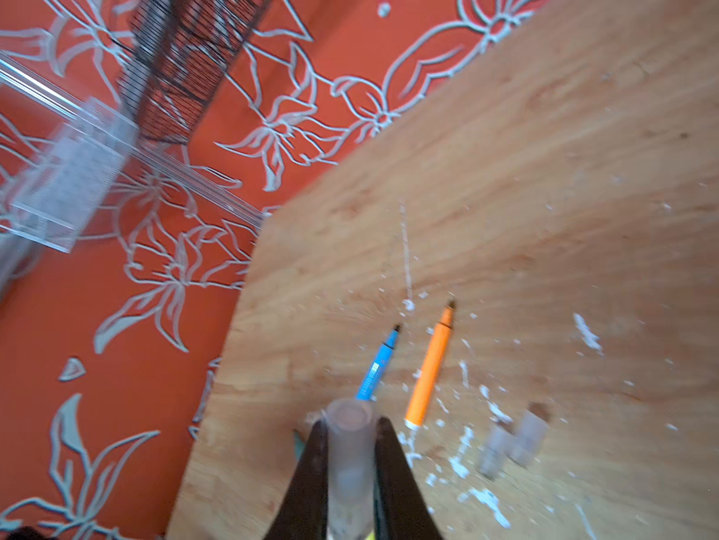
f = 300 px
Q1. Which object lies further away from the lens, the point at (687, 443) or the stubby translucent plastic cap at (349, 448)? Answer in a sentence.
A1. As for the point at (687, 443) and the stubby translucent plastic cap at (349, 448), the farther away is the point at (687, 443).

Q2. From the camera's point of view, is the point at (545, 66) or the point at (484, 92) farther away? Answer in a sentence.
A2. Comparing how far the point at (484, 92) and the point at (545, 66) are from the camera, the farther is the point at (484, 92).

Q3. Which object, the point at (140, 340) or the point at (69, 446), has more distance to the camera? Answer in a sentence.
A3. In terms of distance to the camera, between the point at (140, 340) and the point at (69, 446) the larger belongs to the point at (140, 340).

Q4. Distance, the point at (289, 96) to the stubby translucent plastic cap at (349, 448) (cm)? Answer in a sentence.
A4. The 3D distance between the point at (289, 96) and the stubby translucent plastic cap at (349, 448) comes to 64.7cm.

